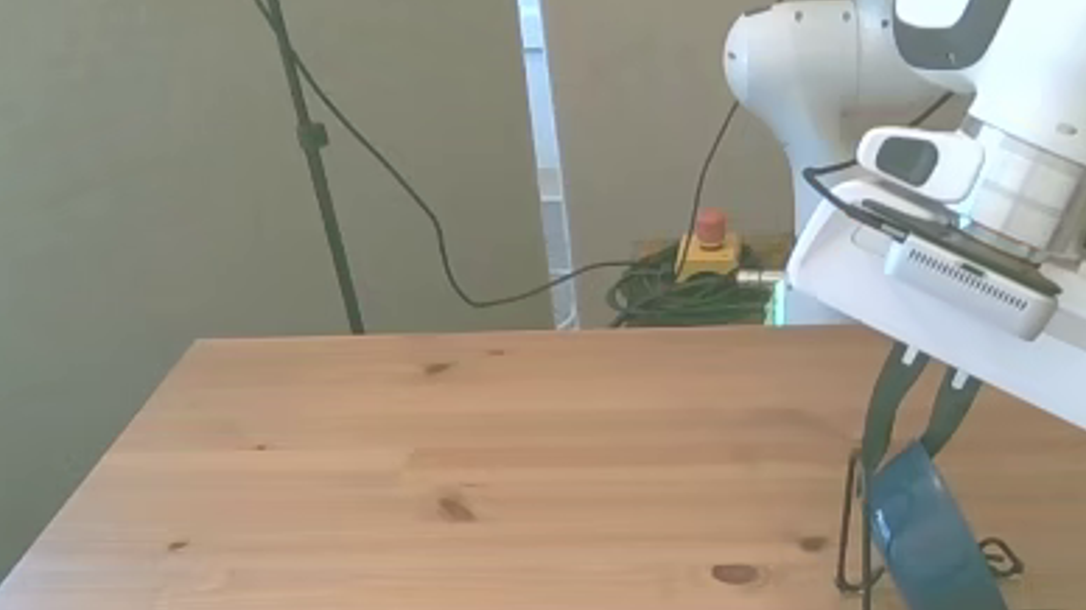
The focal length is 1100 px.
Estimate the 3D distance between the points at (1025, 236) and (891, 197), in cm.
7.5
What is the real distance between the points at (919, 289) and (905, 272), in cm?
1.2
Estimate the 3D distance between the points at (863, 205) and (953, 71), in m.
0.084
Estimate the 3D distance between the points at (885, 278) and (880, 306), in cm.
1.6
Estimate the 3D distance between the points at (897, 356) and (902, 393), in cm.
2.1
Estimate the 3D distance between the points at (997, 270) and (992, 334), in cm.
3.5
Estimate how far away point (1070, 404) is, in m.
0.586
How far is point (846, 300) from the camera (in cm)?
61.9
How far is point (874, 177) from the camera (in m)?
0.586
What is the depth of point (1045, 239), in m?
0.554
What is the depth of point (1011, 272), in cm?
57.4
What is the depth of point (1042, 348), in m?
0.585
